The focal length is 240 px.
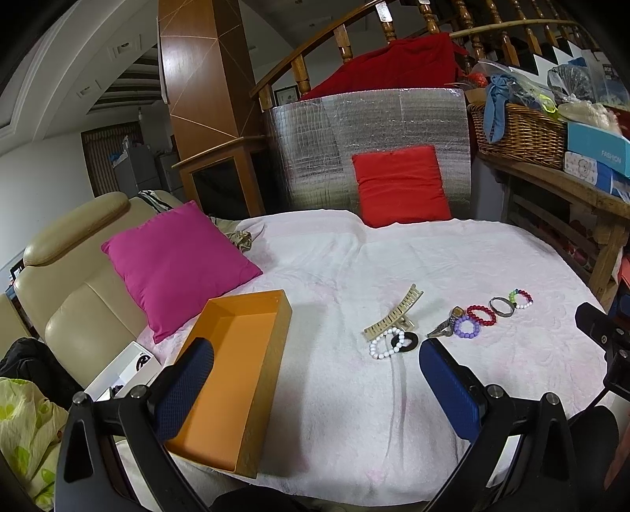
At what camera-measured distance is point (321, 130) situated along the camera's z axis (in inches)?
41.03

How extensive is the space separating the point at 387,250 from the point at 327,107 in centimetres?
77.9

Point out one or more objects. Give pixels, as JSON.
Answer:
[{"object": "red bracelet", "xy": [482, 314]}, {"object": "multicolour bracelet", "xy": [521, 299]}, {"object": "white bead bracelet", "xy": [386, 344]}, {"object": "beige sofa", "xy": [67, 283]}, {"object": "purple bracelet", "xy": [467, 327]}, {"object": "black ring", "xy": [407, 342]}]

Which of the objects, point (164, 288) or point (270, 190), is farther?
point (270, 190)

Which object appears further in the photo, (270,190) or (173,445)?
(270,190)

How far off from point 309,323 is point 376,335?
0.478 ft

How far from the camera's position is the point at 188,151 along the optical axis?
100.0cm

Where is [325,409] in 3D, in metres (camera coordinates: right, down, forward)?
(0.017, 0.214, 0.326)

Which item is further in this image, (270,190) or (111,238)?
(270,190)

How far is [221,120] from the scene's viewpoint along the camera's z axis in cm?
90.2

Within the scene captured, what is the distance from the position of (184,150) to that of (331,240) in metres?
0.909

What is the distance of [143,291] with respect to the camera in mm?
528

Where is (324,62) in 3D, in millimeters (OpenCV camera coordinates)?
(156, -3210, 2710)

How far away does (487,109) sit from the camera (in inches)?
20.74

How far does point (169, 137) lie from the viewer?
433.0 centimetres

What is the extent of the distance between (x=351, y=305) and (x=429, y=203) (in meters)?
0.678

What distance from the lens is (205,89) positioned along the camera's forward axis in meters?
0.822

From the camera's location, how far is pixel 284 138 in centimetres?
108.9
